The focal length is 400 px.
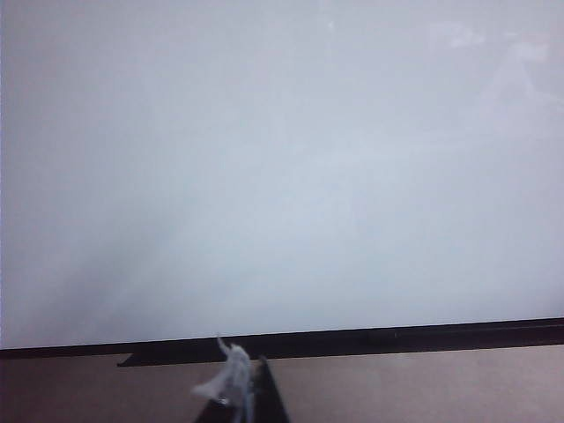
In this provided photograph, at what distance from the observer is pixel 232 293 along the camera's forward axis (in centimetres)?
48.1

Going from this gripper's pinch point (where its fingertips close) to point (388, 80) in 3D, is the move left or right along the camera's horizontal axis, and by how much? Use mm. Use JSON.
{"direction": "right", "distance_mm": 99}

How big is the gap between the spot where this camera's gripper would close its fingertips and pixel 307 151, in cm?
32.1

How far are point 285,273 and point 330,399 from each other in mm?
946

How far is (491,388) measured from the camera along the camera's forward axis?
1201 mm

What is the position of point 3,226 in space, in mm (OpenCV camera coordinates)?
(-342, 17, 481)

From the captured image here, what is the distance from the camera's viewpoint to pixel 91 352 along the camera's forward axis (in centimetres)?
53.1

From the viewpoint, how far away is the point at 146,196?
0.444 meters

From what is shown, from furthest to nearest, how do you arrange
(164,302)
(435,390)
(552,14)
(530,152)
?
(435,390), (164,302), (530,152), (552,14)

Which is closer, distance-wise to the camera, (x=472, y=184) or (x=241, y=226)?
(x=472, y=184)

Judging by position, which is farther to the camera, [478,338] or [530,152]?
[478,338]

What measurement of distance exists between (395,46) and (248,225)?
0.749ft

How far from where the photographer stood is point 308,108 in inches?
15.02

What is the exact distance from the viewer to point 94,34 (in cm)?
38.5

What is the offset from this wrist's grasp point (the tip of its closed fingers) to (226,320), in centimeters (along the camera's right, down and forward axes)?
(-7.0, 9.6, 40.3)

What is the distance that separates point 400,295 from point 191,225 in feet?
0.820

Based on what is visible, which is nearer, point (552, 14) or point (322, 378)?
point (552, 14)

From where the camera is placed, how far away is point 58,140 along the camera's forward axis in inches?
16.98

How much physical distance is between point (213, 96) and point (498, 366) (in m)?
1.292

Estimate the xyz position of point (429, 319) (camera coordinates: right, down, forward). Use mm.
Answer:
(162, 124, 466)

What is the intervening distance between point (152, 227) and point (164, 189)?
5.2cm

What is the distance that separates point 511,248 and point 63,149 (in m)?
0.488

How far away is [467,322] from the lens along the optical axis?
0.463 meters

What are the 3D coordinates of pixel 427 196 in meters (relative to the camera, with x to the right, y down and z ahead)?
(0.140, -0.016, 0.407)

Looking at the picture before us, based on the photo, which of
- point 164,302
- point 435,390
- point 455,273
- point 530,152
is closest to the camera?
point 530,152

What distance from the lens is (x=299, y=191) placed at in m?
0.417

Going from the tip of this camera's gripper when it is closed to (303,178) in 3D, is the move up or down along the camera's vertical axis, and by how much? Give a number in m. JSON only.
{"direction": "up", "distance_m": 0.073}
